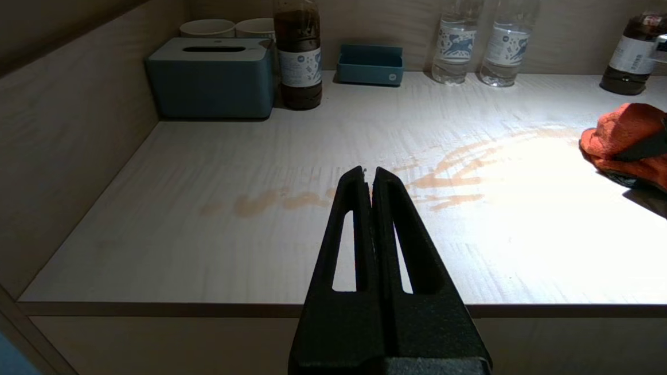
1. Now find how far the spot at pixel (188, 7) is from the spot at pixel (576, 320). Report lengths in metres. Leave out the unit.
0.661
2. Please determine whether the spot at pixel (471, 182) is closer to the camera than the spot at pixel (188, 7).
Yes.
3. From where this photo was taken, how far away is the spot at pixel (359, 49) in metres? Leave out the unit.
0.631
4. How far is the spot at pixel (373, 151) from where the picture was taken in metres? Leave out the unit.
0.461
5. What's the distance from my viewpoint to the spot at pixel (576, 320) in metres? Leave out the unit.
0.305
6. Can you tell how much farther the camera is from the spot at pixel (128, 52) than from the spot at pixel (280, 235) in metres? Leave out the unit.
0.088
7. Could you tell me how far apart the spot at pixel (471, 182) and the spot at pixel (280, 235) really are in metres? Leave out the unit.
0.220
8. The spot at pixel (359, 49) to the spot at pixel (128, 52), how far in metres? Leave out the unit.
0.351
